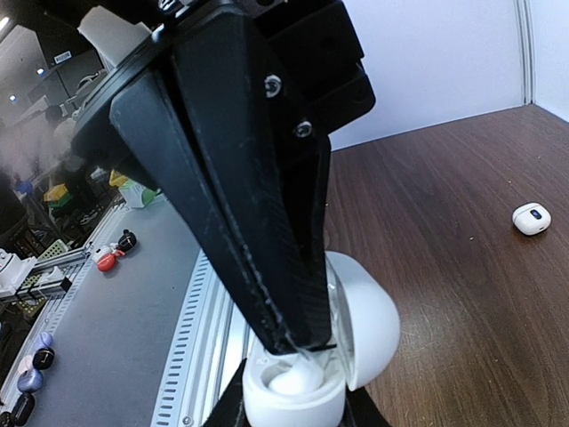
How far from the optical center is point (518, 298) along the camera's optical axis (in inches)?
10.03

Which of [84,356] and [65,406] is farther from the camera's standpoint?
[84,356]

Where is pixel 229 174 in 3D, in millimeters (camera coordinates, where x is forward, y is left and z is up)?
(58, 12, 7)

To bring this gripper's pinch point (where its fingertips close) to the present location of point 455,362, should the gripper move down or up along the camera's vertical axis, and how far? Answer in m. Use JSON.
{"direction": "down", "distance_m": 0.091}

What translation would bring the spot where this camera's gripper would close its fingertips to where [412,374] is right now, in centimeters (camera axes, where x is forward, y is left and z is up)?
(15.1, -11.7, -10.2)

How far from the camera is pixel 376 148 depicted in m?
0.618

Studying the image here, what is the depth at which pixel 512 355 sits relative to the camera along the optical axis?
21.3 centimetres

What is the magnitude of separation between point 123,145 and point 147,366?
370 mm

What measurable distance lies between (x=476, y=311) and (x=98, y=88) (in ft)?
1.167

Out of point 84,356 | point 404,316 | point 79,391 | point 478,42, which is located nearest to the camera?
point 404,316

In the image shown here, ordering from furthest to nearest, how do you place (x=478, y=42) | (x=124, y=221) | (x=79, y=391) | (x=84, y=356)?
(x=124, y=221)
(x=478, y=42)
(x=84, y=356)
(x=79, y=391)

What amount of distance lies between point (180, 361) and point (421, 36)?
30.13 inches

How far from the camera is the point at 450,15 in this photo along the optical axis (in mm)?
523

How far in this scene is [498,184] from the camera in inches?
15.89

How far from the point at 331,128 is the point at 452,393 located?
10.12 inches

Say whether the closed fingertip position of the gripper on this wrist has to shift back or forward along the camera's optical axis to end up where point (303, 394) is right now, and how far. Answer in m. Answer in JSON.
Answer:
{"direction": "back", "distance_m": 0.038}

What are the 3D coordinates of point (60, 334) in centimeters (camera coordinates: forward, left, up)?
(44.1, 45.1, -24.2)

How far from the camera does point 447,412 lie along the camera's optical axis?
0.659ft

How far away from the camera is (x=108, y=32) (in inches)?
2.81

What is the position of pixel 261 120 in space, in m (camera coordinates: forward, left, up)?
(0.060, 0.006, 0.019)

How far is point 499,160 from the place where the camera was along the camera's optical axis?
1.472 ft

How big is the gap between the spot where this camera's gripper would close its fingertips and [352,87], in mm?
103

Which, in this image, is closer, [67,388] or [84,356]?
[67,388]

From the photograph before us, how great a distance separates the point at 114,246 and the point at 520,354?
2.448ft

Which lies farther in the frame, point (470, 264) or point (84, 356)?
point (84, 356)

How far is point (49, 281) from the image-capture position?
577 millimetres

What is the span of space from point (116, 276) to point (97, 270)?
91 millimetres
